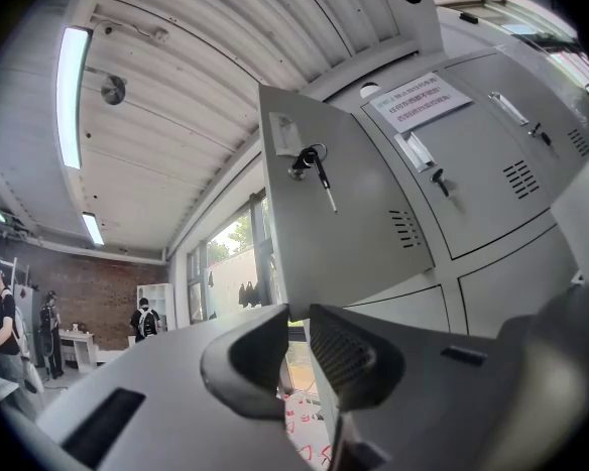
[request] Tell me the distance from the viewpoint to the spot at pixel (x=421, y=247). Give it in m. Format: JSON
[reply] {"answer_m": 0.20}
[request] Camera distance of the spot at pixel (x=252, y=293)? Give it in m. Format: JSON
[reply] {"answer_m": 1.58}
[request] Work out how far the spot at pixel (x=252, y=293) is from the spot at pixel (x=246, y=166). Give it in m. Format: JSON
[reply] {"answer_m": 1.37}
[request] Please tell me the depth of the spot at pixel (x=405, y=226) as seen from the camera. Give it in m. Format: JSON
[reply] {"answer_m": 0.19}
[request] quick check: the spot at pixel (x=164, y=251) or the spot at pixel (x=205, y=199) closer to cam? Format: JSON
[reply] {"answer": "spot at pixel (x=205, y=199)"}
